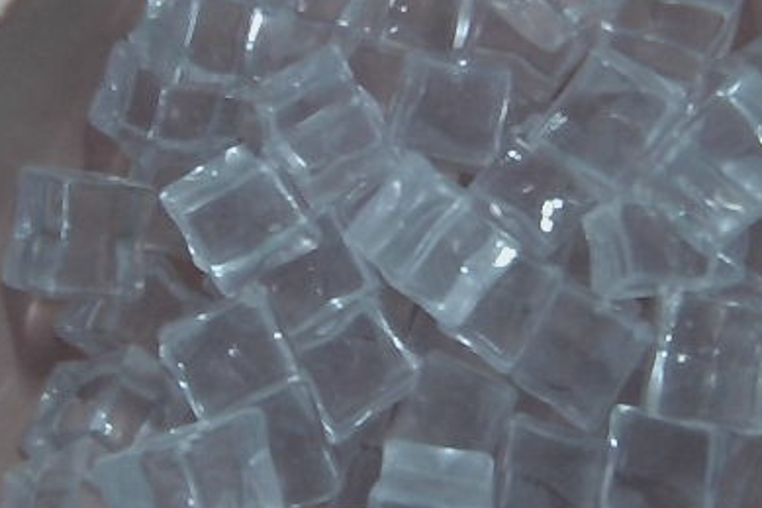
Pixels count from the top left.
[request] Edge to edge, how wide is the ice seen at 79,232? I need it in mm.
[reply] 25
